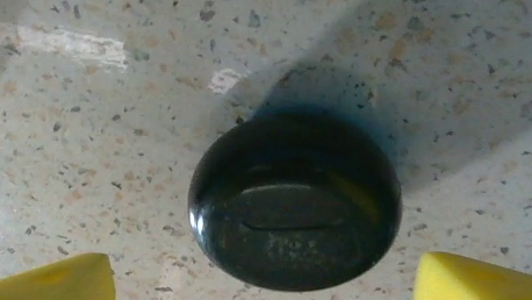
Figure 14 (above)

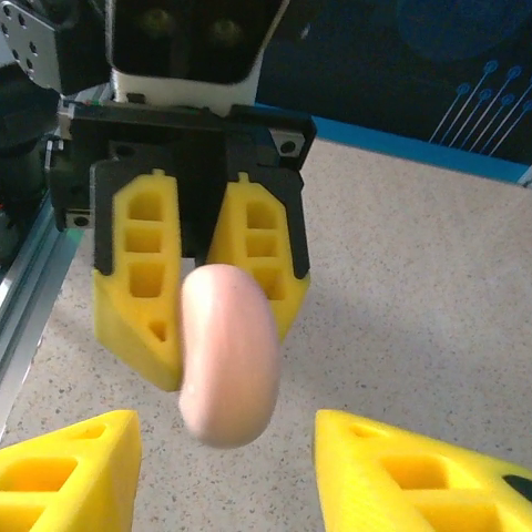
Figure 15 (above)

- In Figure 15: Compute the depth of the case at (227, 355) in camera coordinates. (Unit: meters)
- Maybe 0.099 metres.
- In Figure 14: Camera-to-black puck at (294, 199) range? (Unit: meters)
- About 0.094 metres.
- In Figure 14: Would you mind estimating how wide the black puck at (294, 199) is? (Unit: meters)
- My estimate is 0.047 metres.
